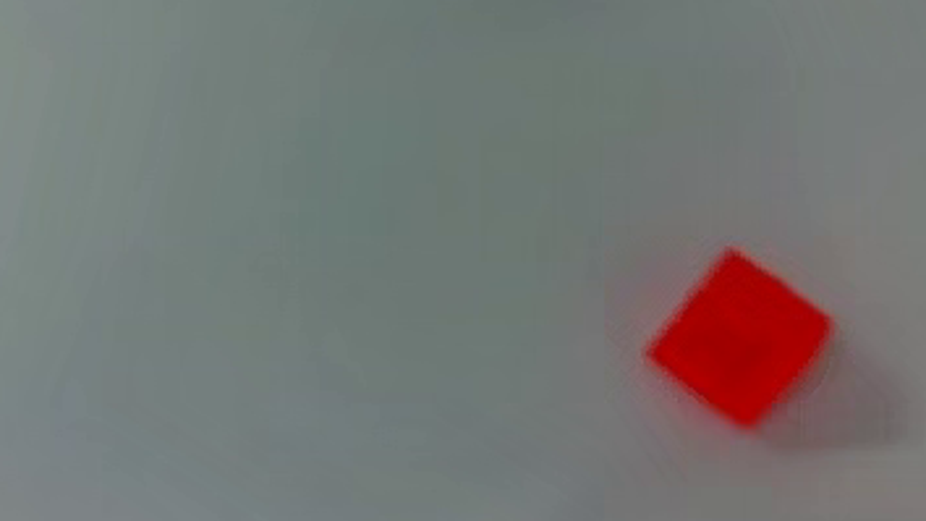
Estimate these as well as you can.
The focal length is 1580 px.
**Question:** The small red block — depth (centimetres)?
**Answer:** 20.7 centimeters.

